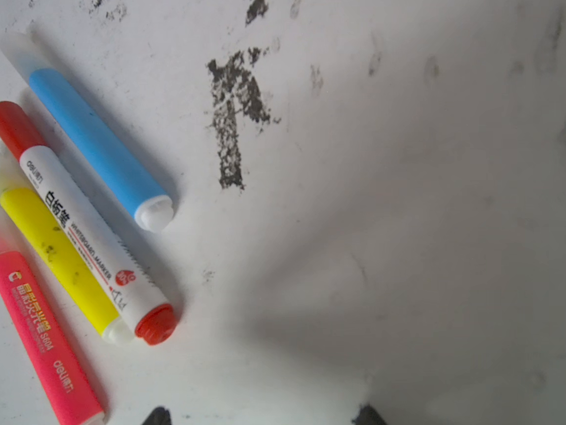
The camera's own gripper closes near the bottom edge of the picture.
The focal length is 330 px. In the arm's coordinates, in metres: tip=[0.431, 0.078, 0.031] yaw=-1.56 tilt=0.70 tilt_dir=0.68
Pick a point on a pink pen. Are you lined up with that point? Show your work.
Pink pen: at (80, 414)
Spot straight below the gripper: (285, 399)
Offset right in the picture ≈ -0.089 m
Offset up in the picture ≈ -0.018 m
Picture right, in the arm's axes = (cos(yaw), sin(yaw)) = (cos(-1.56), sin(-1.56)) = (0.011, -1.000)
Picture up, in the arm's axes = (-sin(yaw), cos(yaw)) = (1.000, 0.011)
Move = offset right × picture right + offset up × picture up = -0.089 × (0.011, -1.000) + (-0.018) × (1.000, 0.011) = (-0.019, 0.089) m
Goal = tip + move = (0.431, 0.078) + (-0.019, 0.089) = (0.412, 0.167) m
Length of the move = √((-0.019)² + 0.089²) = 0.091 m
Lined up (within 0.02 m)? 0.091 ≥ 0.02, so no
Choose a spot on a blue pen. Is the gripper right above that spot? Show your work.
Blue pen: at (139, 192)
Spot straight below the gripper: (285, 399)
Offset right in the picture ≈ -0.050 m
Offset up in the picture ≈ 0.067 m
Picture right, in the arm's axes = (cos(yaw), sin(yaw)) = (cos(-1.56), sin(-1.56)) = (0.011, -1.000)
Picture up, in the arm's axes = (-sin(yaw), cos(yaw)) = (1.000, 0.011)
Move = offset right × picture right + offset up × picture up = -0.050 × (0.011, -1.000) + 0.067 × (1.000, 0.011) = (0.066, 0.051) m
Goal = tip + move = (0.431, 0.078) + (0.066, 0.051) = (0.497, 0.129) m
Length of the move = √(0.066² + 0.051²) = 0.083 m
Lined up (within 0.02 m)? 0.083 ≥ 0.02, so no
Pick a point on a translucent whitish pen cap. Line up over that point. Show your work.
Translucent whitish pen cap: at (24, 55)
Spot straight below the gripper: (285, 399)
Offset right in the picture ≈ -0.128 m
Offset up in the picture ≈ 0.135 m
Picture right, in the arm's axes = (cos(yaw), sin(yaw)) = (cos(-1.56), sin(-1.56)) = (0.011, -1.000)
Picture up, in the arm's axes = (-sin(yaw), cos(yaw)) = (1.000, 0.011)
Move = offset right × picture right + offset up × picture up = -0.128 × (0.011, -1.000) + 0.135 × (1.000, 0.011) = (0.134, 0.129) m
Goal = tip + move = (0.431, 0.078) + (0.134, 0.129) = (0.565, 0.207) m
Length of the move = √(0.134² + 0.129²) = 0.186 m
Lined up before the move (within 0.02 m)? 0.186 ≥ 0.02, so no
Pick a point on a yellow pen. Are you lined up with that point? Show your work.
Yellow pen: at (1, 176)
Spot straight below the gripper: (285, 399)
Offset right in the picture ≈ -0.149 m
Offset up in the picture ≈ 0.083 m
Picture right, in the arm's axes = (cos(yaw), sin(yaw)) = (cos(-1.56), sin(-1.56)) = (0.011, -1.000)
Picture up, in the arm's axes = (-sin(yaw), cos(yaw)) = (1.000, 0.011)
Move = offset right × picture right + offset up × picture up = -0.149 × (0.011, -1.000) + 0.083 × (1.000, 0.011) = (0.081, 0.150) m
Goal = tip + move = (0.431, 0.078) + (0.081, 0.150) = (0.512, 0.228) m
Length of the move = √(0.081² + 0.150²) = 0.170 m
Lined up (within 0.02 m)? 0.170 ≥ 0.02, so no
